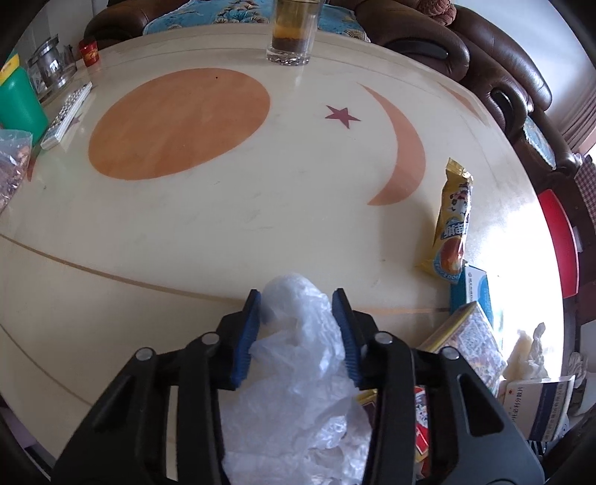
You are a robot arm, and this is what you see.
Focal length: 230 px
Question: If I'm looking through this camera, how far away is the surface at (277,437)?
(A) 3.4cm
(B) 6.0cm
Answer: (B) 6.0cm

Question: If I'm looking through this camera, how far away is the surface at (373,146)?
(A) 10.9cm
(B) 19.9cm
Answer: (B) 19.9cm

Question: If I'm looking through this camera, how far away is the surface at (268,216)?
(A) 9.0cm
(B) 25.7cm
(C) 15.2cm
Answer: (C) 15.2cm

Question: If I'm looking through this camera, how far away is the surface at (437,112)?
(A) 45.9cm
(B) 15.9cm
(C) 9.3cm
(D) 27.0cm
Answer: (D) 27.0cm

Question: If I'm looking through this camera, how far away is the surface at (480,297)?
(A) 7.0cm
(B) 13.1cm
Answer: (B) 13.1cm

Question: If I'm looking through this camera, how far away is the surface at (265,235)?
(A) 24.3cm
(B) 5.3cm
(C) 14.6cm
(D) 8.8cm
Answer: (C) 14.6cm

